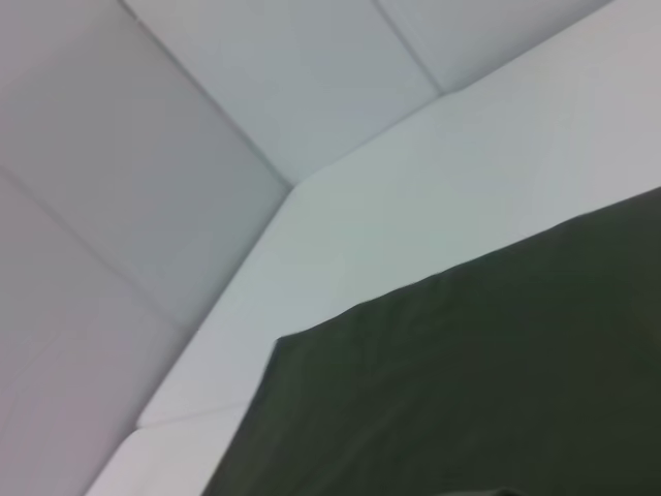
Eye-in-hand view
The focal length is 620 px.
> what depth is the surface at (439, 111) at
~998 millimetres
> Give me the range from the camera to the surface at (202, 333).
~1034 millimetres
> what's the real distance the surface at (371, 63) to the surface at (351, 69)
~39 millimetres
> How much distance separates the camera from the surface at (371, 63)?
~1043 millimetres
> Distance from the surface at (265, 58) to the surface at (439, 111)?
~333 millimetres
